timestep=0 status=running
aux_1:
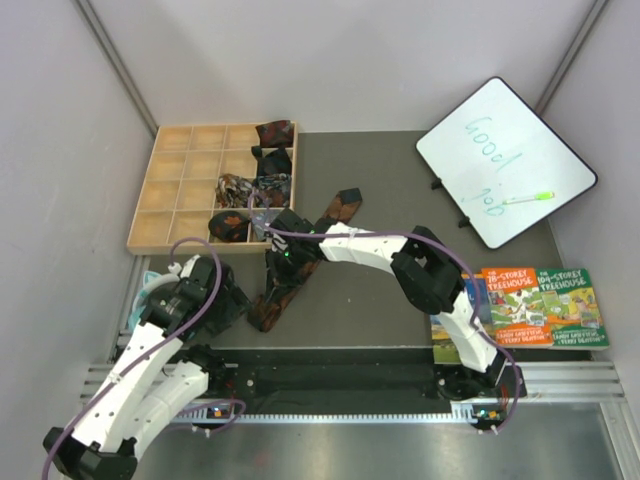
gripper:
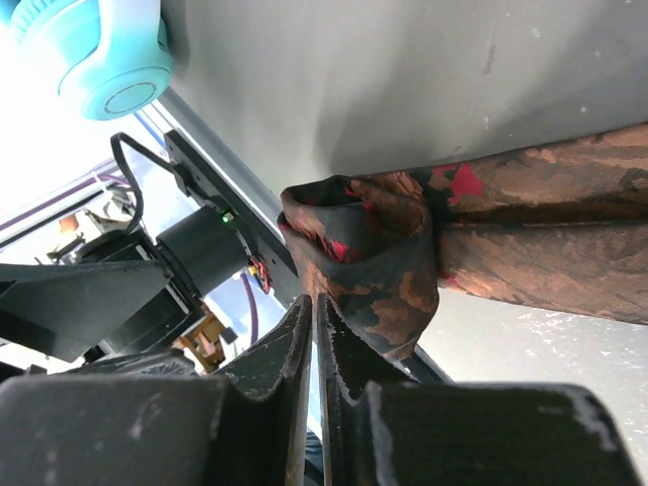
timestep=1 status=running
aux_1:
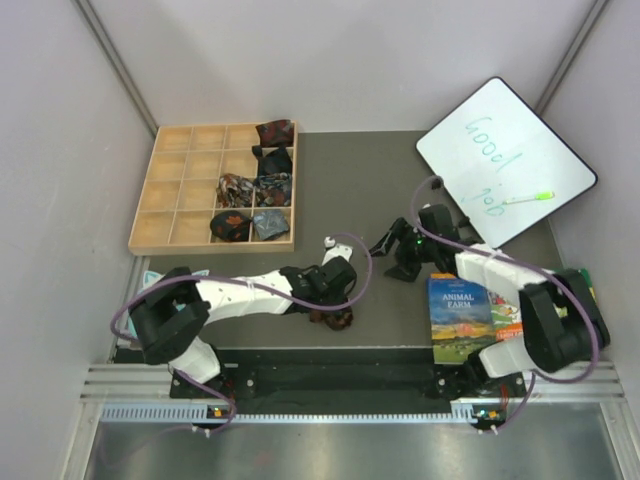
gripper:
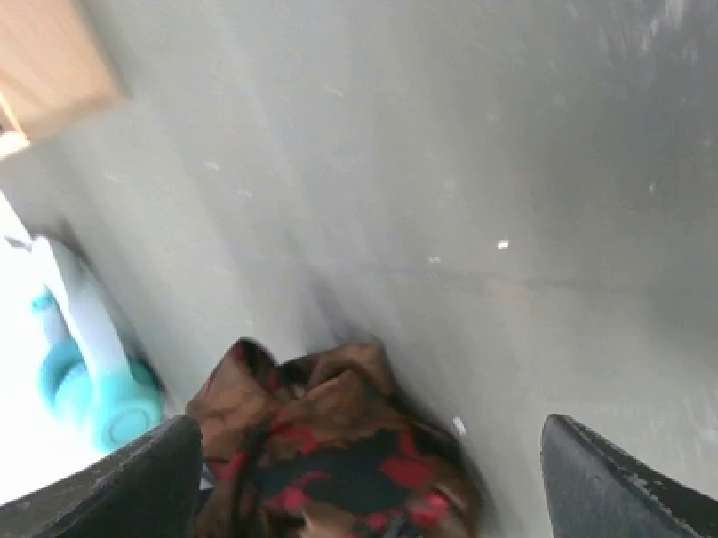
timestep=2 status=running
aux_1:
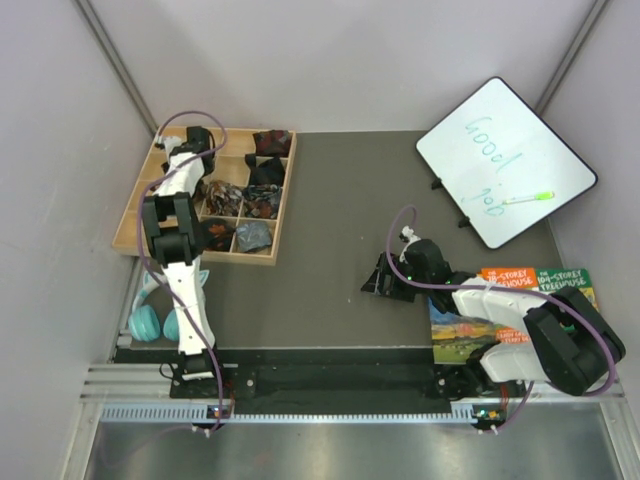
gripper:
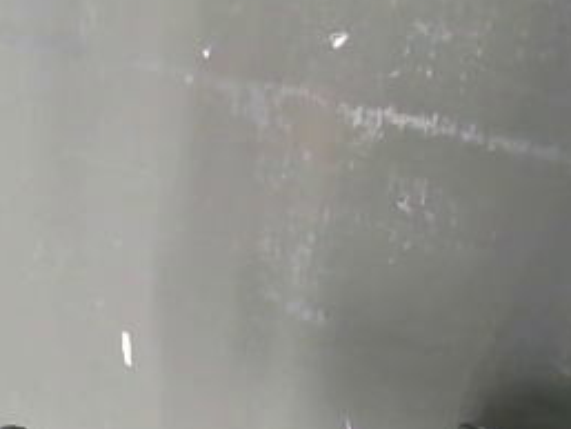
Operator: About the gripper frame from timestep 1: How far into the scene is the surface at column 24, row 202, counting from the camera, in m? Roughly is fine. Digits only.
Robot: 0.60
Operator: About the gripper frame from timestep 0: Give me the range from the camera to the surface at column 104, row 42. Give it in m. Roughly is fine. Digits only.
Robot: 0.19
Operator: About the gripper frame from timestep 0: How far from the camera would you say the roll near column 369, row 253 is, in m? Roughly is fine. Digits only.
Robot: 0.14
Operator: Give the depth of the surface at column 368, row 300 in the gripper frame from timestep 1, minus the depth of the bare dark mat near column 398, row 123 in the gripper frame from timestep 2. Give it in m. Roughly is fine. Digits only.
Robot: 0.10
